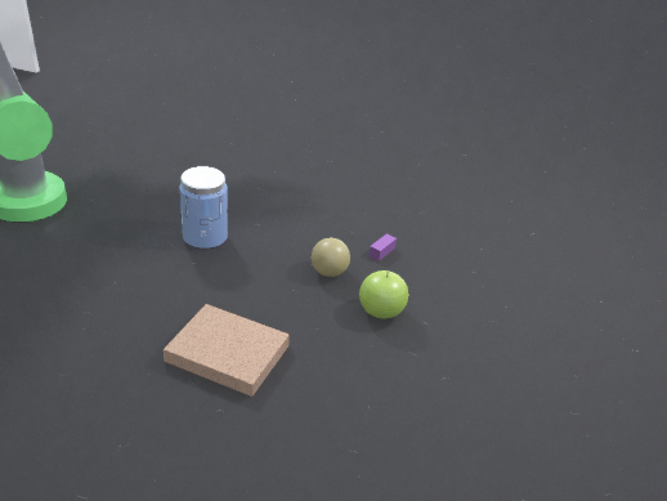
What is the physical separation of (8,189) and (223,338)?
1.728 ft

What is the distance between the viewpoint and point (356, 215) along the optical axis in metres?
1.296

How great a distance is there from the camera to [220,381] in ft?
2.964

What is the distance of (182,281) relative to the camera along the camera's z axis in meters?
1.082

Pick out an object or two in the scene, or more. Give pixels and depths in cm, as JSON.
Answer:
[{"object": "ball", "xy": [330, 256], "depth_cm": 108.5}, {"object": "jar", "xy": [204, 207], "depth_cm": 110.5}, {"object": "box", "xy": [227, 349], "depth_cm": 92.8}, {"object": "block", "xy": [383, 247], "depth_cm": 117.4}]

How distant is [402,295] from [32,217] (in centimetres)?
67.7

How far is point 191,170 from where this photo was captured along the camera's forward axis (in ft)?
3.703

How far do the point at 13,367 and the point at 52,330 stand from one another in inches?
3.28

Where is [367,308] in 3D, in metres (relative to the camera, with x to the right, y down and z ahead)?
(0.054, 0.092, 1.026)

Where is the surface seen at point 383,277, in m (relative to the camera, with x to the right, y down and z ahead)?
(0.077, 0.043, 1.023)

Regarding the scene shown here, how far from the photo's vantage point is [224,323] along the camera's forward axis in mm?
971

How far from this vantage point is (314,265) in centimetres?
110.4

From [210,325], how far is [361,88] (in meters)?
1.057

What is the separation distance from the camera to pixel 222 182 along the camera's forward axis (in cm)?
110.8

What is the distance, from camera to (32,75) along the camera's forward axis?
169.8 centimetres
